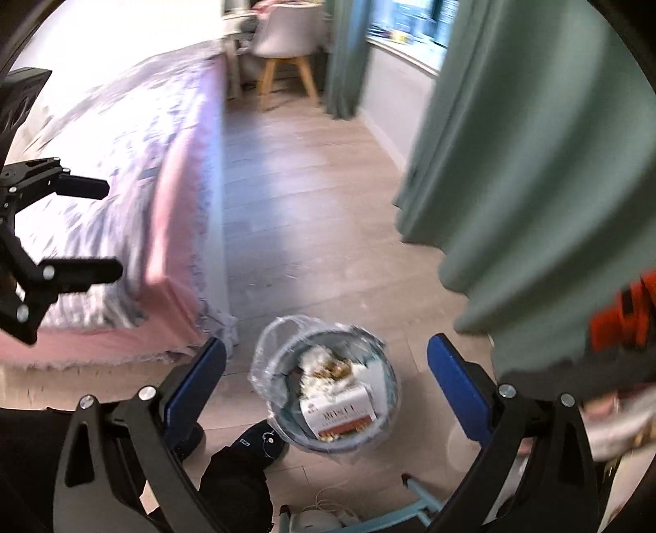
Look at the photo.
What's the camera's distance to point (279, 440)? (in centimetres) 55.2 cm
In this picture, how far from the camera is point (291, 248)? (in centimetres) 86.2 cm
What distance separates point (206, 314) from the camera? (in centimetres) 41.8 cm
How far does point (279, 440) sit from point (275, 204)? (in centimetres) 82.8 cm
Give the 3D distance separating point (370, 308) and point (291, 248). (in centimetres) 33.8 cm
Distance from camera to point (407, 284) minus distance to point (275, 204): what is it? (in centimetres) -12.5 cm
